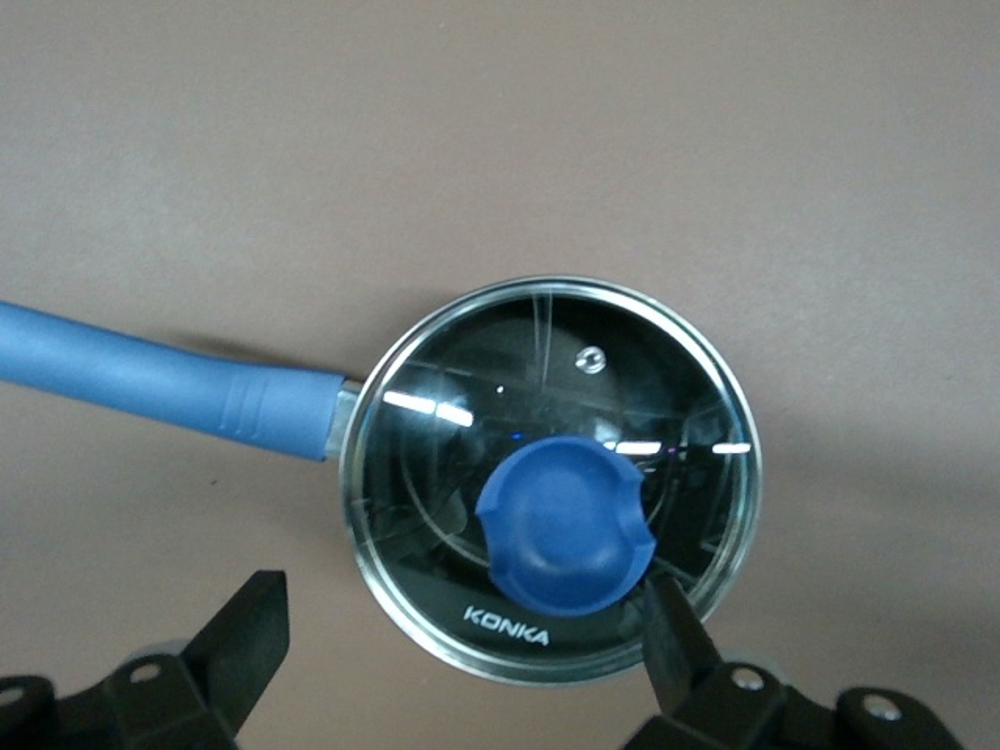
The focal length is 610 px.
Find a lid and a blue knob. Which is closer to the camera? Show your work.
Lid: pixel (525, 363), depth ~ 26.9 cm
Blue knob: pixel (571, 546), depth ~ 20.6 cm
Depths: 20.6 < 26.9
Closer: blue knob
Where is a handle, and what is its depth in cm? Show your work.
Pixel: (269, 407)
Endpoints: (155, 419), (170, 347)
Span in the image = sqrt((170 - 155)**2 + (419 - 347)**2) = 74 px
Actual span ~ 2.9 cm
Depth = focal length * actual span / span in the image = 610 * 2.9 / 74 = 23.9 cm
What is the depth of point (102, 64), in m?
0.310
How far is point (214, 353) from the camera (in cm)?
32.4
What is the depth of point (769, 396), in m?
0.332
